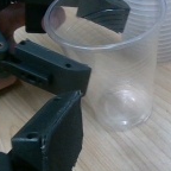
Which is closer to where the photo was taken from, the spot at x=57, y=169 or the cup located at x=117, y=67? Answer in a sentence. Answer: In this photo, of the spot at x=57, y=169 and the cup located at x=117, y=67, the one closer to the camera is the spot at x=57, y=169.
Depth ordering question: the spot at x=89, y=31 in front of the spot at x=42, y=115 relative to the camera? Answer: No
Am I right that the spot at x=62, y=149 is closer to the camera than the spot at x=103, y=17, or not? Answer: Yes
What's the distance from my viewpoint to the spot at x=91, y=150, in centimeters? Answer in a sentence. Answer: In this image, the depth of the spot at x=91, y=150 is roughly 19.7 centimetres.
